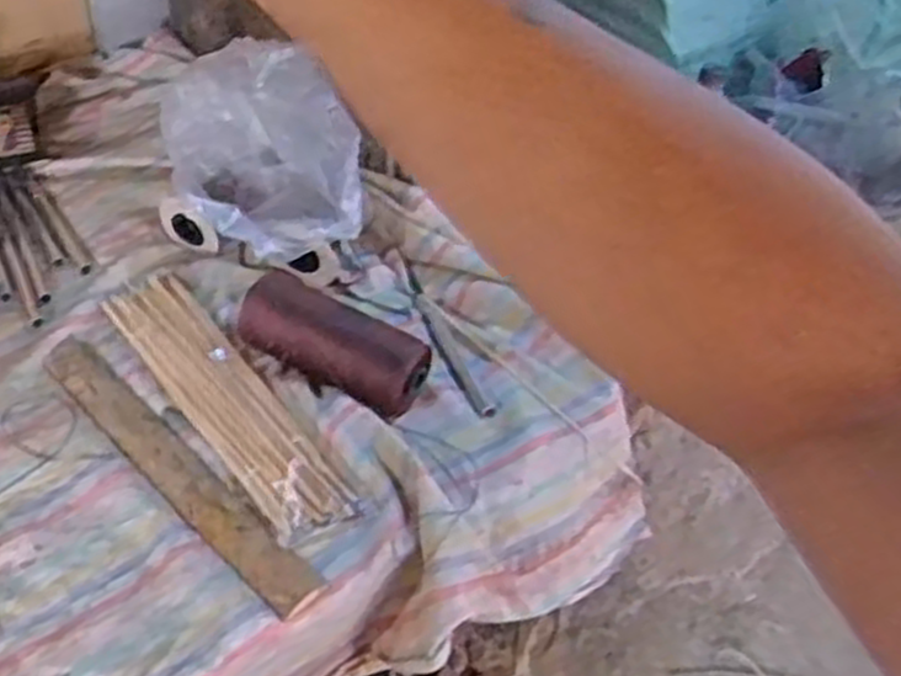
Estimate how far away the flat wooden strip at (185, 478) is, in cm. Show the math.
Endpoints: (53, 349), (305, 601)
Real span ~ 26.3 cm
Apparent span = sqrt((305 - 53)**2 + (601 - 349)**2) = 356 px
Focal length ~ 990 px
Distance = focal length * real span / apparent span = 990 * 26.3 / 356 = 73.1 cm
